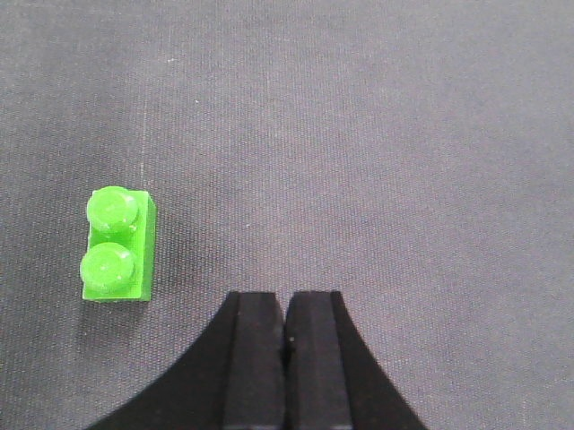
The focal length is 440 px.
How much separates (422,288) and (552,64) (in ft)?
0.744

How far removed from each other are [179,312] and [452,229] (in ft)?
0.648

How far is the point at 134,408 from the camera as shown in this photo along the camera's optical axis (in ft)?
0.225

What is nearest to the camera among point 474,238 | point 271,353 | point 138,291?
point 271,353

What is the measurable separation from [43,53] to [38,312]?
18.0 centimetres

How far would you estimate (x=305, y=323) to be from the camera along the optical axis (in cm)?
9.5

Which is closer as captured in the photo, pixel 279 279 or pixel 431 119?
pixel 279 279

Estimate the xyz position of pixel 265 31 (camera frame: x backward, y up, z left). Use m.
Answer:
(-0.346, 0.127, 0.008)

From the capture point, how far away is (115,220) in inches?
9.58

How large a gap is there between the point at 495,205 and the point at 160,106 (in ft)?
0.837

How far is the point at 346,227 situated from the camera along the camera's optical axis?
311 millimetres

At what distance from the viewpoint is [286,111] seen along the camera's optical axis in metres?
0.330

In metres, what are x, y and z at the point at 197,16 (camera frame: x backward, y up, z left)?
(-0.343, 0.137, 0.060)

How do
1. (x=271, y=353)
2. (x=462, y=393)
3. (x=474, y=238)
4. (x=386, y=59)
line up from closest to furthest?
(x=271, y=353), (x=462, y=393), (x=474, y=238), (x=386, y=59)

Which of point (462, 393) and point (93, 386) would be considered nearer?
point (93, 386)

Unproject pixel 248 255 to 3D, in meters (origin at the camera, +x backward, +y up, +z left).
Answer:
(-0.297, -0.041, 0.018)

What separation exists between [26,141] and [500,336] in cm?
34.5

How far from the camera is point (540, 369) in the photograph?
299 millimetres

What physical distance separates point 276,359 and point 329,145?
9.99 inches

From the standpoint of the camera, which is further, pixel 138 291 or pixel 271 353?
pixel 138 291

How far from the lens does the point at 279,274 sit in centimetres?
29.6

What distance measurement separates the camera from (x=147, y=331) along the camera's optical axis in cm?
27.7

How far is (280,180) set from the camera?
31.5 centimetres
